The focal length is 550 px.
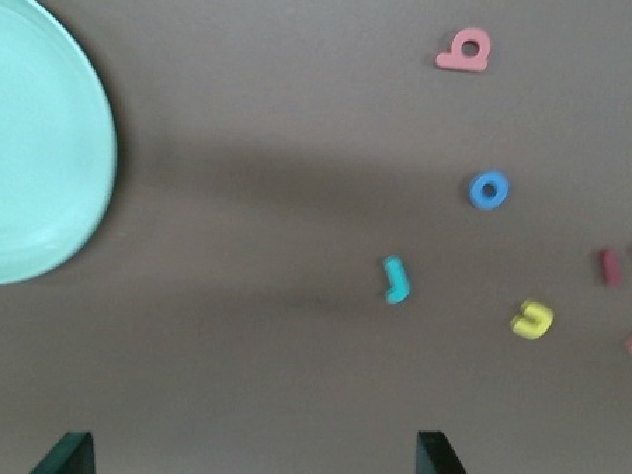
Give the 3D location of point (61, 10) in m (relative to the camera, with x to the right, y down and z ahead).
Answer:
(-0.158, -0.140, 0.328)

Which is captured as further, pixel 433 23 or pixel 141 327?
pixel 141 327

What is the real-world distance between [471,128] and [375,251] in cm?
10.5

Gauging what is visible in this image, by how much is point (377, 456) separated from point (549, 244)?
0.216 metres

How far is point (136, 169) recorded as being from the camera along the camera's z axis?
361 mm

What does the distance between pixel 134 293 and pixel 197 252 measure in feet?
0.188

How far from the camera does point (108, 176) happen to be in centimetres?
33.3

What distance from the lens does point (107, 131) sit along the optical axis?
0.325 meters

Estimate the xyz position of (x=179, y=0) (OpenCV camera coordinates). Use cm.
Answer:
(-8.4, -14.5, 33.0)

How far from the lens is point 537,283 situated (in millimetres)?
404

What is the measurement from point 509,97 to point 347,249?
147 millimetres

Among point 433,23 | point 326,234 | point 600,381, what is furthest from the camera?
point 600,381

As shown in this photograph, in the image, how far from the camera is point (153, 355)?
0.407 m

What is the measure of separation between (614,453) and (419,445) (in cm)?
39.9

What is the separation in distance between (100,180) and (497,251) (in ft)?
0.905

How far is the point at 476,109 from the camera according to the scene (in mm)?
361

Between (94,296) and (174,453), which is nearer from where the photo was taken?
(94,296)

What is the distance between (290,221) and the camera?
37.9 cm

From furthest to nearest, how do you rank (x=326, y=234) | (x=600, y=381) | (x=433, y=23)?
1. (x=600, y=381)
2. (x=326, y=234)
3. (x=433, y=23)

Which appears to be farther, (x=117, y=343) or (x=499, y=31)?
(x=117, y=343)

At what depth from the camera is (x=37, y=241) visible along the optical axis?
35.8 cm

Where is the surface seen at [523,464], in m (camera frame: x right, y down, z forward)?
(0.171, 0.189, 0.457)

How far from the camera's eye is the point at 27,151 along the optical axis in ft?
1.140
